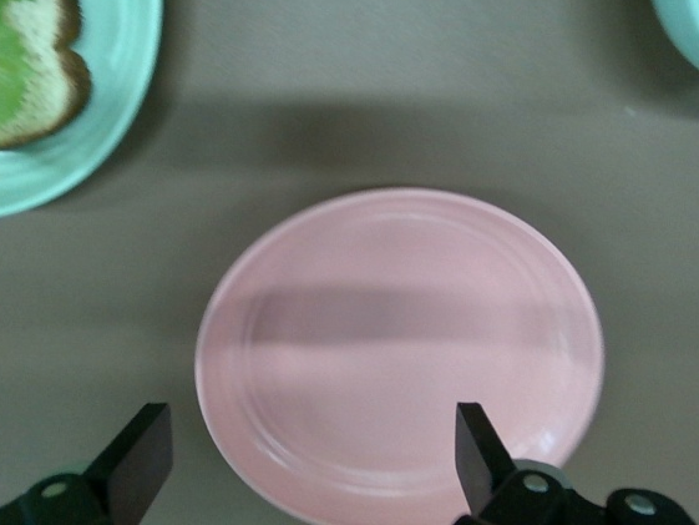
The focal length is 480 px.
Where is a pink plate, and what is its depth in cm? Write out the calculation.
Location: (389, 306)
Edges: (196, 356), (602, 356)
Size in pixels = 602 - 196 = 406 px
Actual size ~ 19.7 cm
Distance = focal length * actual size / size in pixels = 480 * 19.7 / 406 = 23.3 cm
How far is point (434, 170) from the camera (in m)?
0.23
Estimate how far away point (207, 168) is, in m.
0.23
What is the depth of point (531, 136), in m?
0.23
